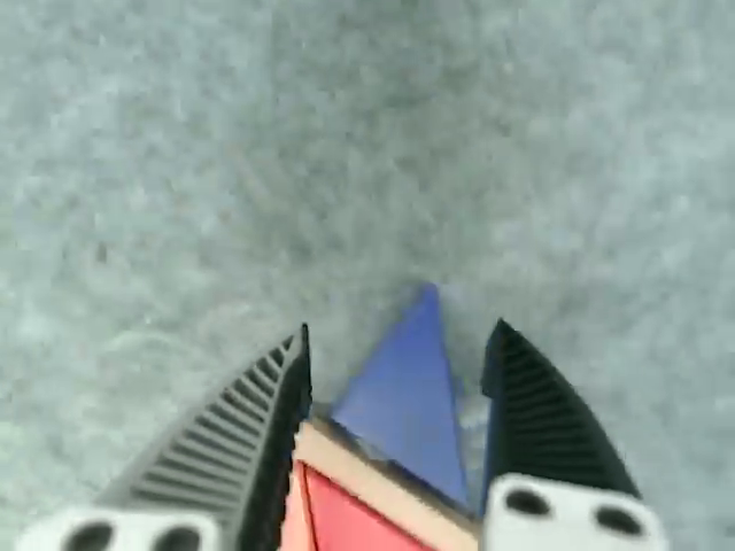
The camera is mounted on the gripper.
**Question:** What distance is the surface at [89, 33] from the camera at in mm? Roughly is fine.
**Answer:** About 136 mm

**Question:** how far away is the grey carpet located at [230, 149] from the camera in this shot
[mm] Roughly is fine.
**Answer:** About 140 mm

**Question:** Give the depth of the surface at [204, 269] relative to the camera. [mm] Roughly is fine.
**Answer:** About 146 mm

**Question:** Checking: how far is the blue triangle located at [403, 389] from my camera right now in mm? Roughly is fine.
**Answer:** About 147 mm

